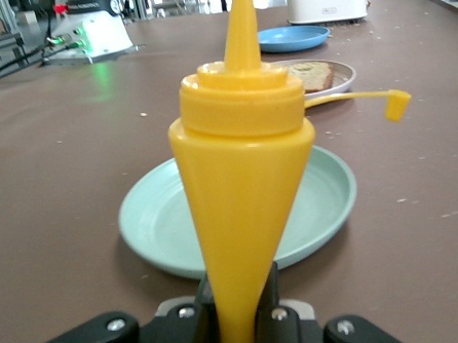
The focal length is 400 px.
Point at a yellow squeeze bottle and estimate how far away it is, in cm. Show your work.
Pixel: (242, 136)
Opposite edges: (178, 164), (295, 194)
Size in the image = √((295 − 178)² + (194 − 164)²) = 121 px
Actual size ≈ 3.4 cm
Distance = focal length × actual size / size in the image = 400 × 3.4 / 121 = 11.2 cm
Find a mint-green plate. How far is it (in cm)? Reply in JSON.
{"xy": [156, 223], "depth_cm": 34.2}
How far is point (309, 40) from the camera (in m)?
0.877
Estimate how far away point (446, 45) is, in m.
0.817
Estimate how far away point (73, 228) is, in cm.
35.9
